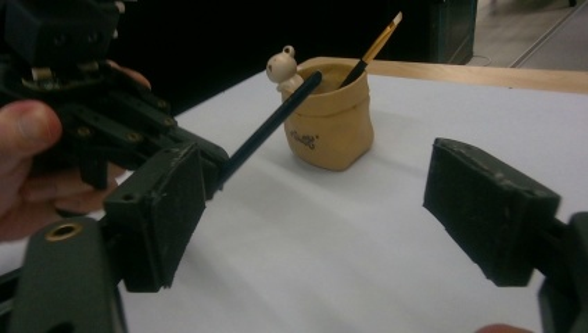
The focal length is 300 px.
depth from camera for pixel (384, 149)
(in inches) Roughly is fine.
11 inches
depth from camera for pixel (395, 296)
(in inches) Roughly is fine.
7 inches
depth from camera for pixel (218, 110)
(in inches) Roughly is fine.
19 inches
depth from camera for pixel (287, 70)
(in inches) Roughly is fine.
10 inches
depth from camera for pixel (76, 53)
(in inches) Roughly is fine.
7 inches
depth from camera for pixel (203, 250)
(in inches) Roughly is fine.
9 inches
